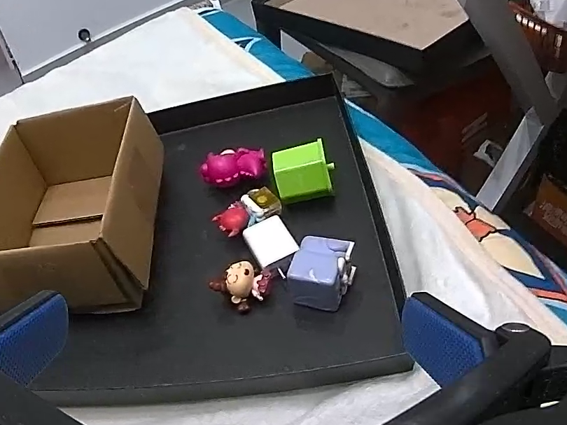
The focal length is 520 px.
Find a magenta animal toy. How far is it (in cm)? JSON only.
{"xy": [227, 166], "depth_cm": 52.0}
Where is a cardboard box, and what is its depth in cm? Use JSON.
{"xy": [61, 214], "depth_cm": 55.2}
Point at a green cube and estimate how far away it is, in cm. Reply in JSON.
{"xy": [302, 170], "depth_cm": 47.0}
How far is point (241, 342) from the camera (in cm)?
40.8
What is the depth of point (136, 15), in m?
1.83
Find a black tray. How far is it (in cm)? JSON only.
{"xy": [185, 347], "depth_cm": 41.3}
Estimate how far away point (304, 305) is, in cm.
42.0
